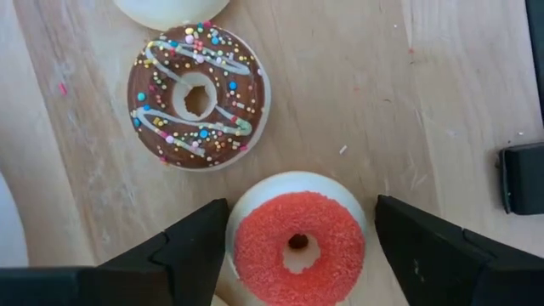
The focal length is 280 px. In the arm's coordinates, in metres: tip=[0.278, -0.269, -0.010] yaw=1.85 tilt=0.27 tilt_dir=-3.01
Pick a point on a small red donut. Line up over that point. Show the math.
Small red donut: at (297, 246)
Where the gripper would land: (299, 203)
Gap right in the picture ≈ -0.003 m
Gap up in the picture ≈ -0.011 m
Picture right, in the arm's axes = (cos(yaw), sin(yaw)) = (cos(1.85), sin(1.85)) = (-0.276, 0.961)
Picture up, in the arm's axes = (-sin(yaw), cos(yaw)) = (-0.961, -0.276)
Move = gap right × picture right + gap up × picture up = -0.003 × (-0.276, 0.961) + (-0.011) × (-0.961, -0.276) = (0.011, 0.000) m
New position = tip + move = (0.278, -0.269) + (0.011, 0.000) = (0.289, -0.269) m
Length of the move = √(0.011² + 0.000²) = 0.011 m
Already lined up (within 0.02 m)? 0.011 < 0.02, so yes
